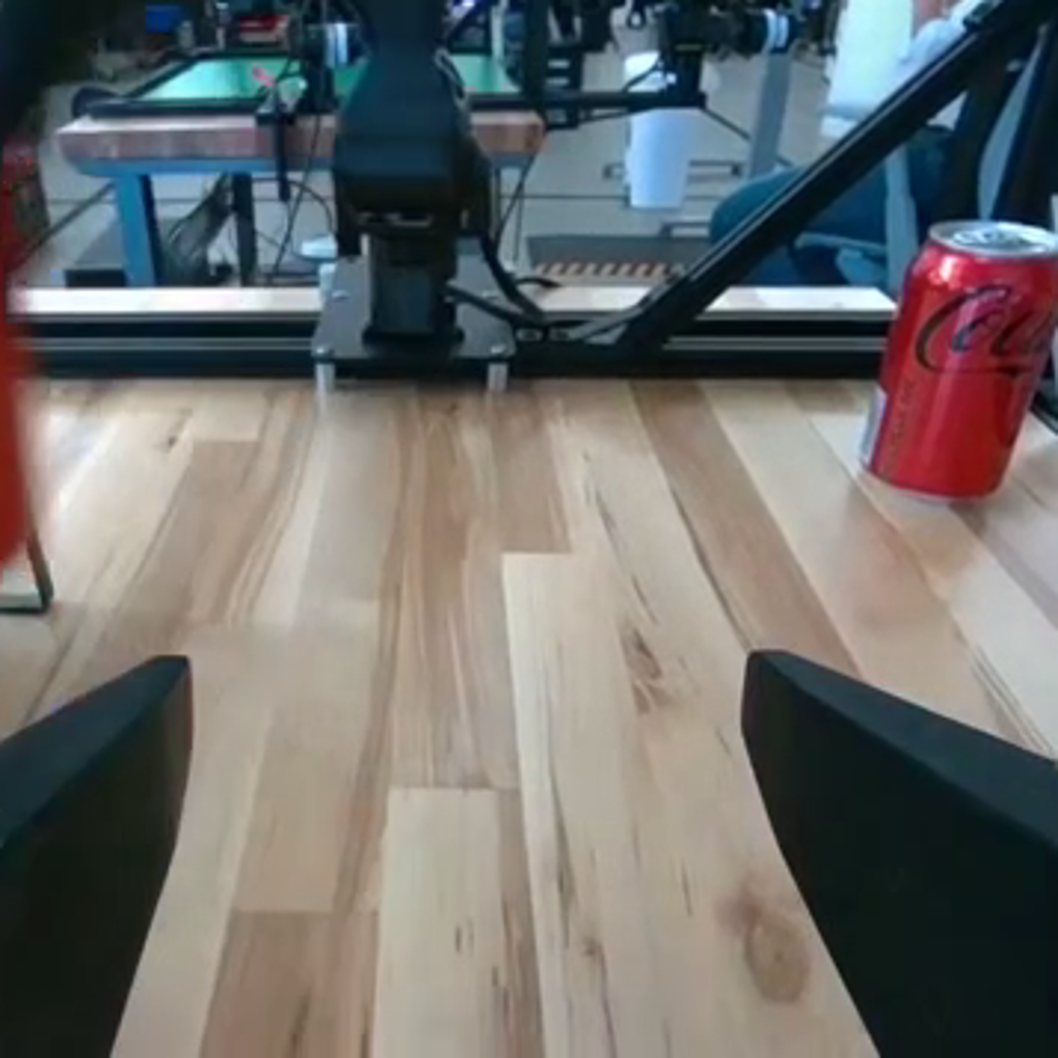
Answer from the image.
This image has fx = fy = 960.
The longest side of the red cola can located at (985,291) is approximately 12.6 cm.
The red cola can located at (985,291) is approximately 6.9 cm in width.
